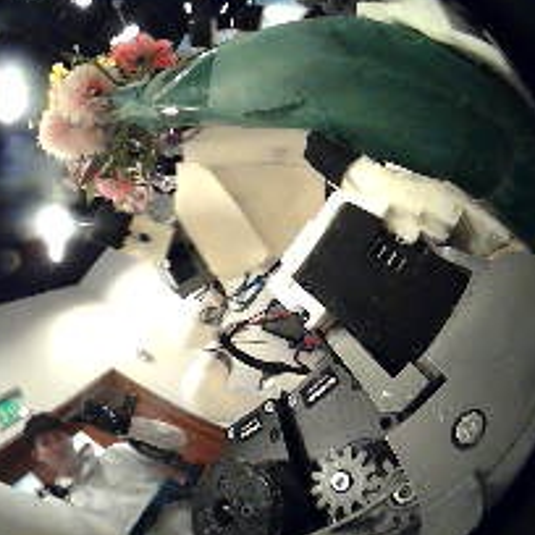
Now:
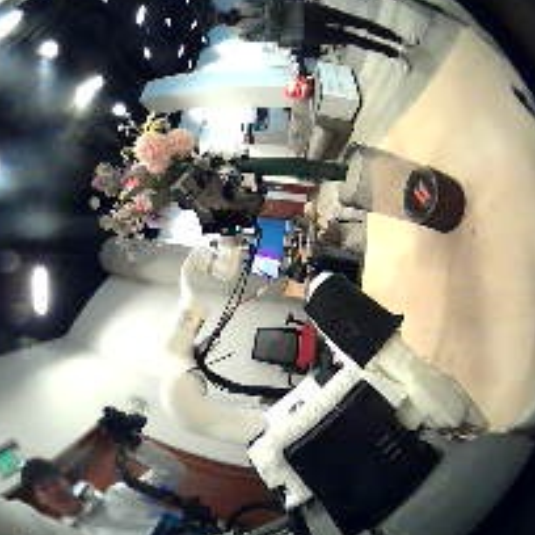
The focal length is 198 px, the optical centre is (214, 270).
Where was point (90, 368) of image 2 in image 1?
[100, 318]
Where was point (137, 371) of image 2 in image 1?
[147, 325]
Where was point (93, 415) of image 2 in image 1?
[99, 366]
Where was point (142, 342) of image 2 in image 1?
[155, 297]
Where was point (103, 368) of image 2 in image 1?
[113, 319]
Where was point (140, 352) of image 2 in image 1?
[151, 307]
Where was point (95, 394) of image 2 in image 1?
[103, 345]
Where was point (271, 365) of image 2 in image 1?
[278, 338]
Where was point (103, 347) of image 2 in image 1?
[115, 299]
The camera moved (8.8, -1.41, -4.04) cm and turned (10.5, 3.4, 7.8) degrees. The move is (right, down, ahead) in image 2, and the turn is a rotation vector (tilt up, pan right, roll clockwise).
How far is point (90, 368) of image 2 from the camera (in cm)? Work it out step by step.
Same point in image 1: (100, 318)
Lens distortion: too large to triangulate
Estimated depth ≈ 187.2 cm
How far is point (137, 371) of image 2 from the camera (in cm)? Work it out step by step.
Same point in image 1: (147, 325)
Lens distortion: too large to triangulate
Estimated depth ≈ 193.3 cm
